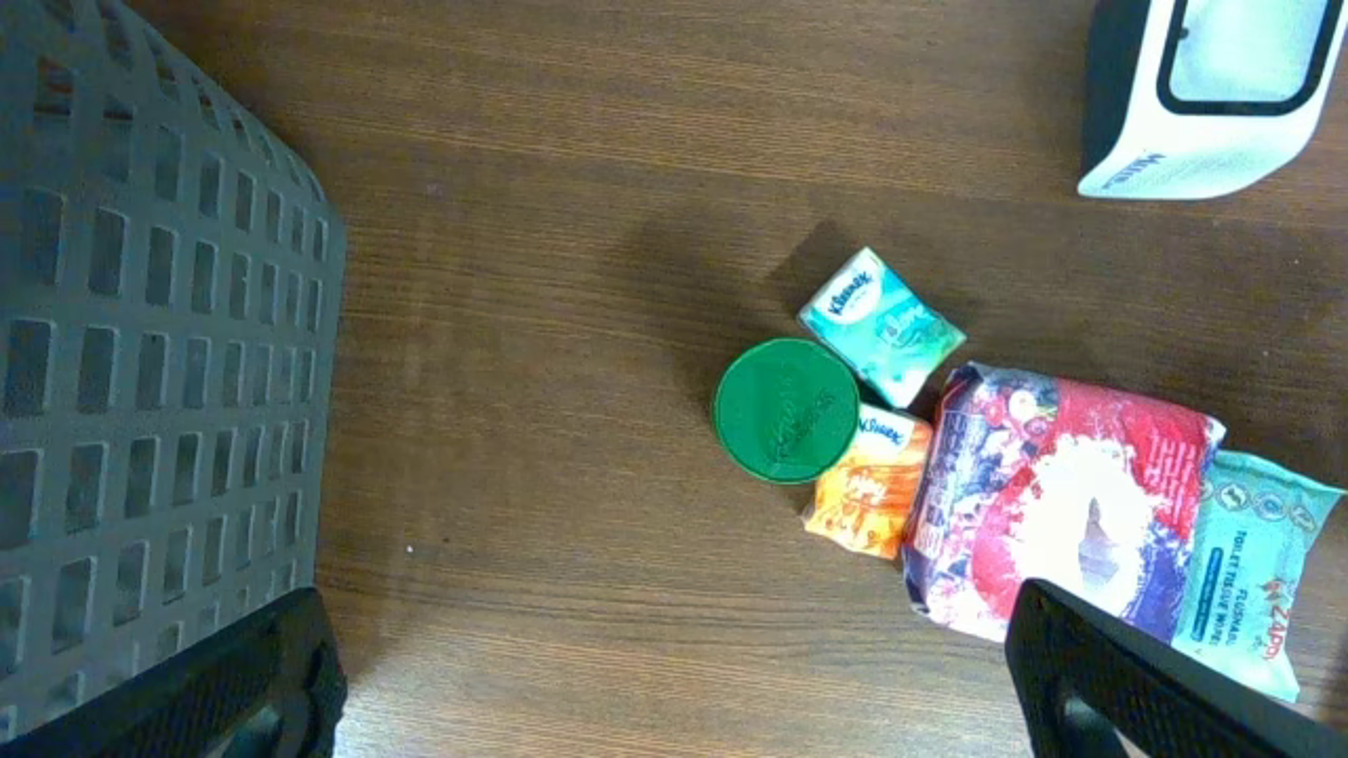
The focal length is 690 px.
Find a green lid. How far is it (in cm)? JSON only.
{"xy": [788, 403], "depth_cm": 31.0}
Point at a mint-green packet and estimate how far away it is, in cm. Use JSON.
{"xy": [1266, 508], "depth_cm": 34.3}
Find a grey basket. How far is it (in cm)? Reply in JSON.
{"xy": [175, 234], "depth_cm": 24.2}
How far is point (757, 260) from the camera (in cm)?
39.6
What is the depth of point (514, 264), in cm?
40.0
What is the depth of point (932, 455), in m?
0.360
